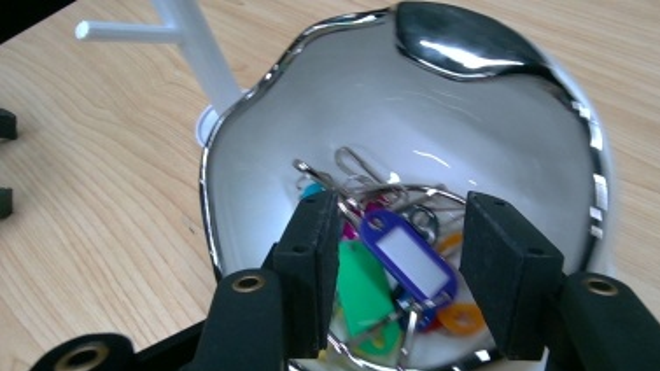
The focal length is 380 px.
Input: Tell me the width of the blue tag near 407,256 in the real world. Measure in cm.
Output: 1.8 cm
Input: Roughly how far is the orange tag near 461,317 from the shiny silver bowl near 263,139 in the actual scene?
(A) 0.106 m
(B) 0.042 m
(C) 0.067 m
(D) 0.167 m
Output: (A)
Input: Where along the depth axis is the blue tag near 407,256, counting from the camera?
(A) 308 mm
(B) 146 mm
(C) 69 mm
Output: (B)
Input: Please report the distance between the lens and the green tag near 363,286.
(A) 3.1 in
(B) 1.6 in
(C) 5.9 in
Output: (C)
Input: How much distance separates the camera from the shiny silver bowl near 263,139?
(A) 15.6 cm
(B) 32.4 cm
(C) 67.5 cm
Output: (A)
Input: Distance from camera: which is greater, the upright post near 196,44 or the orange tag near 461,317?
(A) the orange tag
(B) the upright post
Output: (B)
